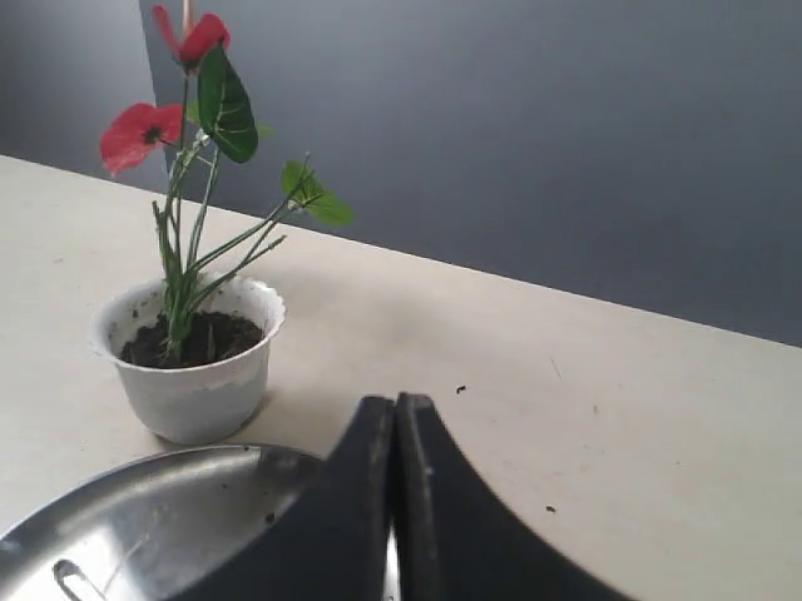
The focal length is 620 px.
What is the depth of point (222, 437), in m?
0.435
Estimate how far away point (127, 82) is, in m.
1.201
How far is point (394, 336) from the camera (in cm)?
56.6
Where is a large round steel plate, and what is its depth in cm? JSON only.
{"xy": [164, 513], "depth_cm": 37.2}
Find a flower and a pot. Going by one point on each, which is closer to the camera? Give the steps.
Flower: pixel (142, 132), depth: about 57.2 cm
Pot: pixel (194, 377), depth: about 37.6 cm
Depths: 37.6 < 57.2
Answer: pot
